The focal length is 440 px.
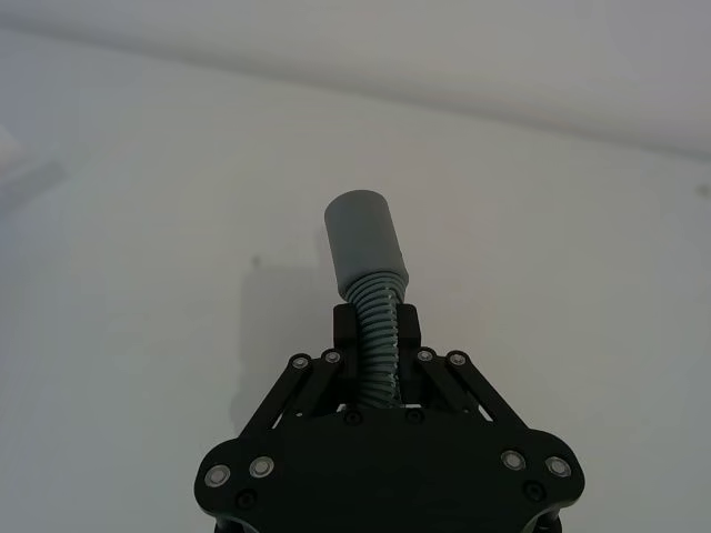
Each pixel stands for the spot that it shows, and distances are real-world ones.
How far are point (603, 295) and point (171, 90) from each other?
0.311 meters

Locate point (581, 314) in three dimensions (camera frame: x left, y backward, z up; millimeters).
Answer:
(-104, -202, -23)

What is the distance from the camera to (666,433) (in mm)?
171

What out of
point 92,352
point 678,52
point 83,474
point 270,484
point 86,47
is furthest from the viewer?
point 86,47

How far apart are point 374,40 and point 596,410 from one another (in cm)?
25.7

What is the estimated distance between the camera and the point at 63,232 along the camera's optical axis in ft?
0.745

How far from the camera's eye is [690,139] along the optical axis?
0.274 metres

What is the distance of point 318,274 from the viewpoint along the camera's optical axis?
214 millimetres

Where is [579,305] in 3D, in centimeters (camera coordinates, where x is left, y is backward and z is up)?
(-10.5, -20.5, -1.9)

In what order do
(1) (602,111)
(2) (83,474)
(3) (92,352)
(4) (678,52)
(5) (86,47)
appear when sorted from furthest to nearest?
(5) (86,47) > (1) (602,111) > (4) (678,52) > (3) (92,352) > (2) (83,474)

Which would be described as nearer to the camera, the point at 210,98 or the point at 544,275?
the point at 544,275

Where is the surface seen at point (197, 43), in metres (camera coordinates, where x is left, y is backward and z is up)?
(0.127, -0.342, 0.176)

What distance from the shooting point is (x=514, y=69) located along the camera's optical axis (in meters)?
0.278

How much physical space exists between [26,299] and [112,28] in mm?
267

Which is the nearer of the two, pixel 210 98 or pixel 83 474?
pixel 83 474

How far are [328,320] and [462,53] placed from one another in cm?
20.0

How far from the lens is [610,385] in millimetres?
181

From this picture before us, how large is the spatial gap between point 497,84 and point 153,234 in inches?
9.23

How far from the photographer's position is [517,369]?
0.606 ft

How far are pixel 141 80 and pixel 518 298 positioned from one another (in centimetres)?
30.8

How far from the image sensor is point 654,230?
0.235 metres

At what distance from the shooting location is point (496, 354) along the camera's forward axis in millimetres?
189

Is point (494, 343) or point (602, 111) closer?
point (494, 343)
